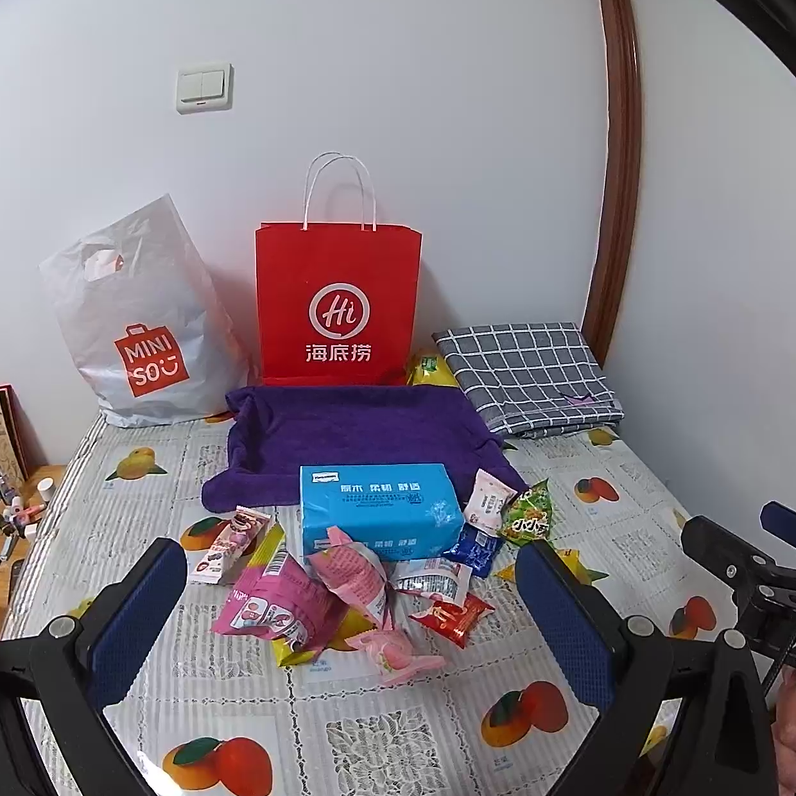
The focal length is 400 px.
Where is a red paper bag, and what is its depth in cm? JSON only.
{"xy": [335, 289], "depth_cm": 51.4}
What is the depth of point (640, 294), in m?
0.617
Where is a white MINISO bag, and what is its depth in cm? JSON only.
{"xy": [142, 318], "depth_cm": 44.0}
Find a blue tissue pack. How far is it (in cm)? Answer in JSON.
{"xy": [399, 509], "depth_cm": 36.0}
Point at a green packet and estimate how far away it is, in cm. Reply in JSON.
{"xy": [527, 517], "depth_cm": 38.8}
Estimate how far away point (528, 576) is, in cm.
9.8
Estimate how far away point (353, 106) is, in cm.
47.2
